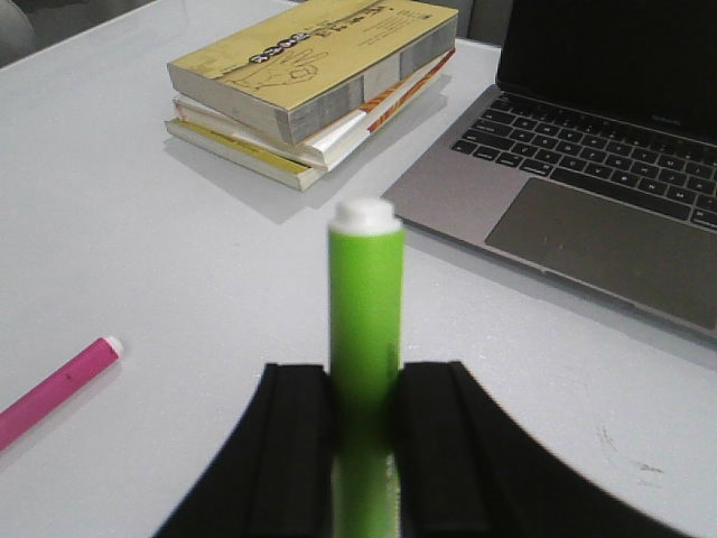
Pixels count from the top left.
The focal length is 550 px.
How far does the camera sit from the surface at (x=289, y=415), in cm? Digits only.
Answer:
9.5
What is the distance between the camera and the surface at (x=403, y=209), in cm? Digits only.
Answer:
39.3
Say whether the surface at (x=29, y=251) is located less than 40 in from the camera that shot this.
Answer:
yes
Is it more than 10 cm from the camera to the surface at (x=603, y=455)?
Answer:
yes
